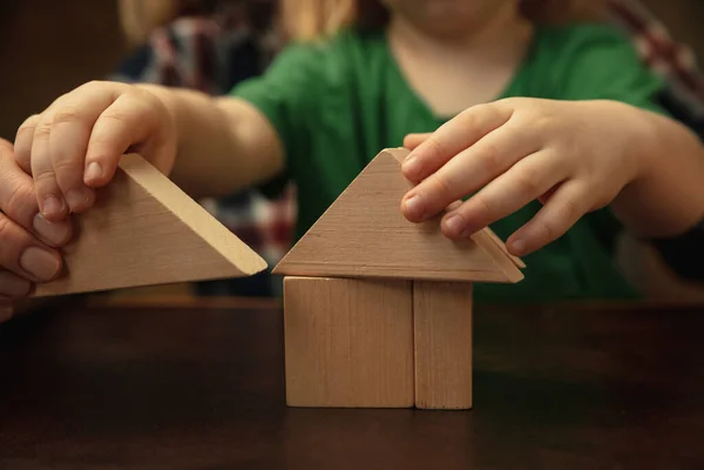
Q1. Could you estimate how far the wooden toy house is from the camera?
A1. 55.6 centimeters

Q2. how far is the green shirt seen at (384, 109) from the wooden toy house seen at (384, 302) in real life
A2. 30.0 centimeters

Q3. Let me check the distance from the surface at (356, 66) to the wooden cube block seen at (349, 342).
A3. 34.1 centimeters

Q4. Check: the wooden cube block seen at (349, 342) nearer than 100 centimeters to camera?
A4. Yep

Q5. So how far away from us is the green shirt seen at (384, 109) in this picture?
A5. 83.3 centimeters

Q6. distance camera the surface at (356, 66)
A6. 85.8 centimeters

